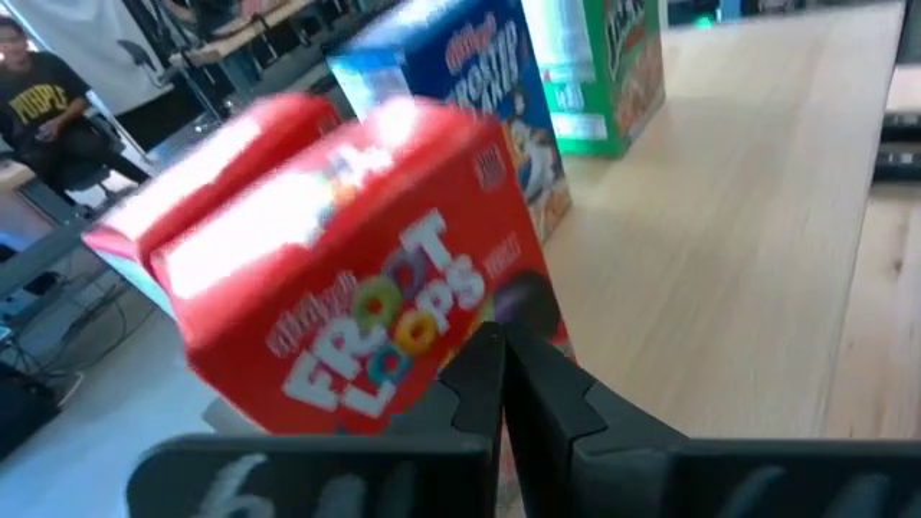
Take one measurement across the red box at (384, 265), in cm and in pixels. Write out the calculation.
Real span ≈ 7.5 cm
Endpoints: (189, 358), (523, 200)
Span in the image = √((523 − 189)² + (358 − 200)²) = 369 px
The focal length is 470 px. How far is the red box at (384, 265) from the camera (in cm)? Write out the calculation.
Depth = focal length × real span / span in the image = 470 × 7.5 / 369 = 9.6 cm
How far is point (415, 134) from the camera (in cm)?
10.0
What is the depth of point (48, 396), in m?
2.023
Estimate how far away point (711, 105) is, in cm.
27.3
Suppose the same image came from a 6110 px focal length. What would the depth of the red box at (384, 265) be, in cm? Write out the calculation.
Depth = focal length × real span / span in the image = 6110 × 7.5 / 369 = 124.2 cm
